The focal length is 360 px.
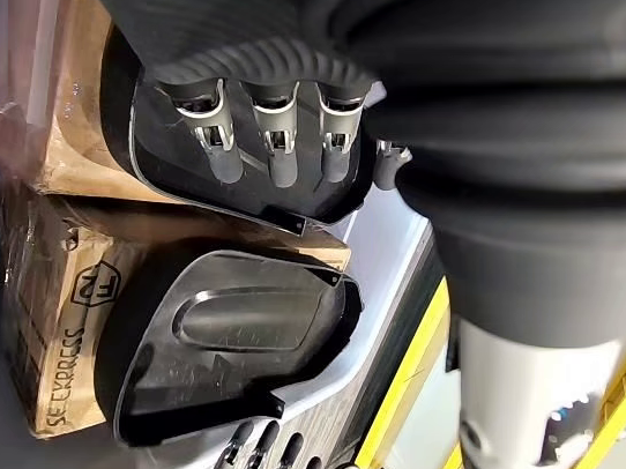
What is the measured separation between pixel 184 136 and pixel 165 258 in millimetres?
93

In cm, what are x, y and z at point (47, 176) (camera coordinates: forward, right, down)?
(24.2, -17.9, -3.9)

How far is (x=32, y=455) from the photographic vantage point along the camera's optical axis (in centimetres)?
26.4

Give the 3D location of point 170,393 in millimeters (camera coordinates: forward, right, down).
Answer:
(303, -123, 138)

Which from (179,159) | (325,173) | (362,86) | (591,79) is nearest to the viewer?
(591,79)

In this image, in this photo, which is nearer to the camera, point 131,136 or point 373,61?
point 373,61

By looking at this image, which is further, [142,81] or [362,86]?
[142,81]

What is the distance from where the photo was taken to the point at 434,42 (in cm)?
5.0

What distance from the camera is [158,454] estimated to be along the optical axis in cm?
31.1

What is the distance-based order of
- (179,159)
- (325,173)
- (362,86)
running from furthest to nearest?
1. (179,159)
2. (325,173)
3. (362,86)

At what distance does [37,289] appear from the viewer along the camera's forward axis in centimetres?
27.8

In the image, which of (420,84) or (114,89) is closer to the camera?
(420,84)

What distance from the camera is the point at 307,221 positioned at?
1.432 ft

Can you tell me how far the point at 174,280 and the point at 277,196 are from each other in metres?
0.166

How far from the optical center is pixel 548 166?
4.8 cm

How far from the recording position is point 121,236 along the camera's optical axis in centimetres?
26.3

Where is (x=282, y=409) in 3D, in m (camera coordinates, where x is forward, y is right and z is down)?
(0.383, -0.033, 0.191)

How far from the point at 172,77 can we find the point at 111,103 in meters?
0.158

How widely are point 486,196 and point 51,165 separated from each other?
276 mm

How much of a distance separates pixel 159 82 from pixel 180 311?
0.707 feet

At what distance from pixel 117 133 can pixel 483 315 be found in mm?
231

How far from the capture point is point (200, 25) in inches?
2.98

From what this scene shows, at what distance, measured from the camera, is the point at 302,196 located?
412 mm
